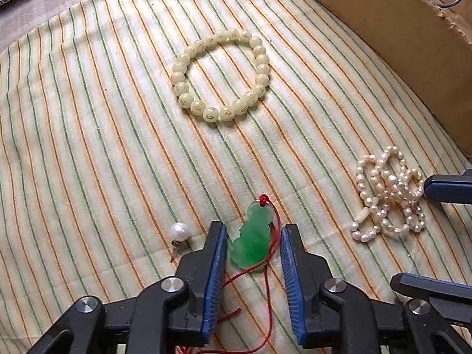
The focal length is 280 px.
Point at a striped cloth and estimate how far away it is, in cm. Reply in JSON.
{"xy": [43, 192], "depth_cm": 11.7}
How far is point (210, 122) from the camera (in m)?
0.139
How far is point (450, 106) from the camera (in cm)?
13.9
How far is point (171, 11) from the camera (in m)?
0.164
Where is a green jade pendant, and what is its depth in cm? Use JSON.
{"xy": [251, 246], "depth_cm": 12.0}
